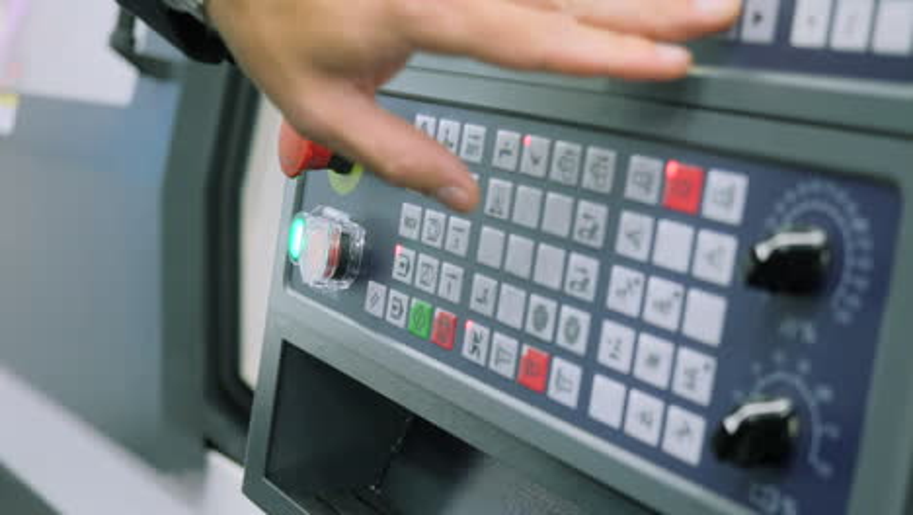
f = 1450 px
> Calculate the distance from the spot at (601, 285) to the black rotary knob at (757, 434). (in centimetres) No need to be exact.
Best guess: 8 cm.
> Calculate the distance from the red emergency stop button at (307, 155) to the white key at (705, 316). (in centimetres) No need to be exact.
Best guess: 20 cm.
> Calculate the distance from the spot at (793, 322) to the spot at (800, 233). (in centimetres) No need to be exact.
Best guess: 3 cm.
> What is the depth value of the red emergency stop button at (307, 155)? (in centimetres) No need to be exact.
Depth: 58 cm.
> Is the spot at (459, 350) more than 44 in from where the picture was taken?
no
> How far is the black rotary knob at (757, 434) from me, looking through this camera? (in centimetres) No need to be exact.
Approximately 42 cm.
